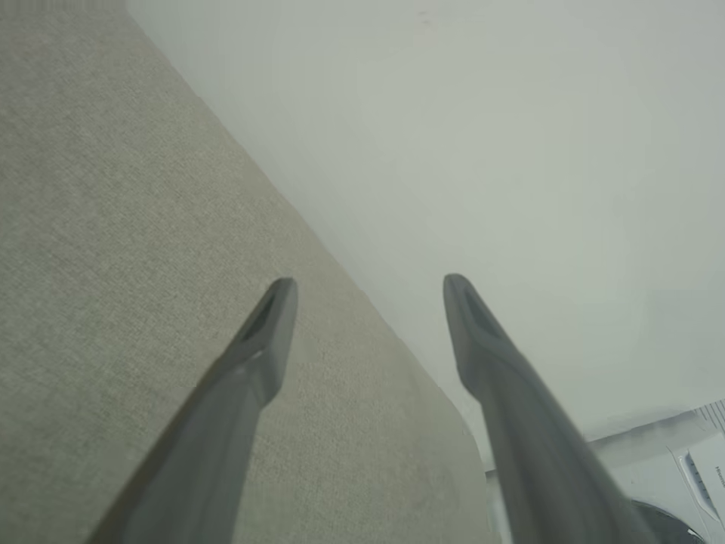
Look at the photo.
**From where the camera stands, is the point at column 643, row 110 or the point at column 491, row 289 closer?**
The point at column 643, row 110

**How much deeper does the point at column 184, row 97 sit in the image than the point at column 146, row 221?**
Roughly 11.7 centimeters

**How far back from the lens is the point at column 83, row 128?**
Roughly 22.8 centimeters

**camera to the point at column 50, row 524 distance pls**
Roughly 14.2 centimeters

